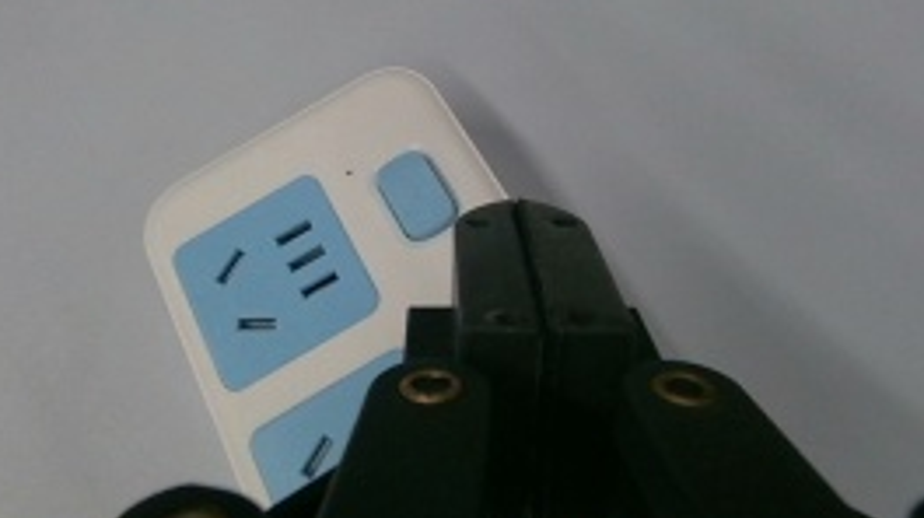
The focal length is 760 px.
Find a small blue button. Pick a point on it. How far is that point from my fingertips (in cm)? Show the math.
Where the fingertips would meet: pixel (496, 250), depth ≈ 11.2 cm
Small blue button: pixel (418, 194), depth ≈ 15.1 cm
Ahead = object depth - fingertip depth = 15.1 - 11.2 = 3.9 cm
Right of the fingertips ≈ -1.2 cm
Down from the fingertips ≈ -0.9 cm
Straight-line distance = √(ahead² + right² + down²) = √(3.9² + (-1.2)² + (-0.9)²) = 4.2 cm
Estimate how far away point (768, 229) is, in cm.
16.6
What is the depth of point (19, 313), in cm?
19.2
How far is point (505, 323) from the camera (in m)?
0.078
